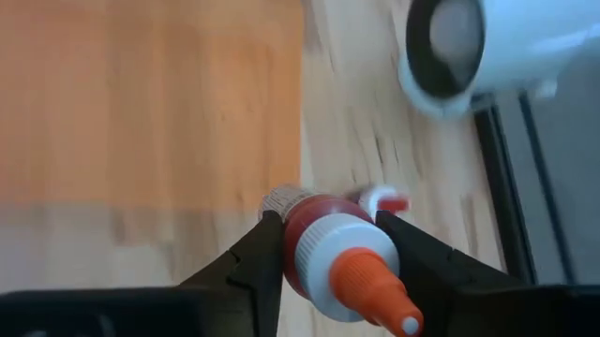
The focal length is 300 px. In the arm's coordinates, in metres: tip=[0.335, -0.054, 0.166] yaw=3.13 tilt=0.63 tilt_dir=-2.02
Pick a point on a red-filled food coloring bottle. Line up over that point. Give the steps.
Red-filled food coloring bottle: pixel (334, 248)
Spot straight below the gripper: (330, 221)
Offset right in the picture ~ -0.010 m
Offset up in the picture ~ -0.008 m
Picture right, in the arm's axes = (cos(yaw), sin(yaw)) = (cos(3.13), sin(3.13)) = (-1.000, 0.012)
Picture up, in the arm's axes = (-sin(yaw), cos(yaw)) = (-0.012, -1.000)
Move = offset right * picture right + offset up * picture up = -0.010 * (-1.000, 0.012) + (-0.008) * (-0.012, -1.000) = (0.010, 0.008) m
New position = tip + move = (0.335, -0.054) + (0.010, 0.008) = (0.345, -0.046) m
Distance to move = sqrt(0.010**2 + 0.008**2) = 0.013 m
Already lined up (within 0.02 m)? 0.013 < 0.02, so yes
